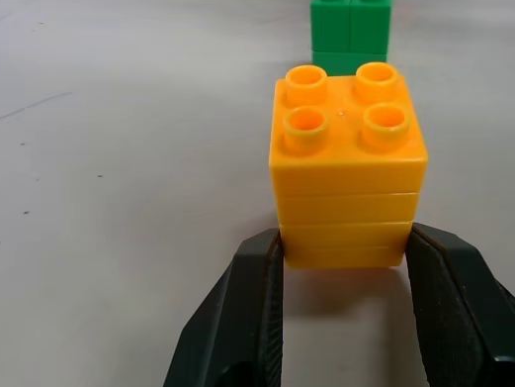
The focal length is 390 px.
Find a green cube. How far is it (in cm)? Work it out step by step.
Location: (355, 19)
Edge pixels: (310, 28), (389, 28)
Apparent size = 389 - 310 = 79 px
Real size ≈ 3.2 cm
Distance = focal length * real size / apparent size = 390 * 3.2 / 79 = 15.8 cm
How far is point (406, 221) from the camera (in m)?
0.09
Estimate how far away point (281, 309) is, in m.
0.09
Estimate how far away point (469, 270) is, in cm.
7.0
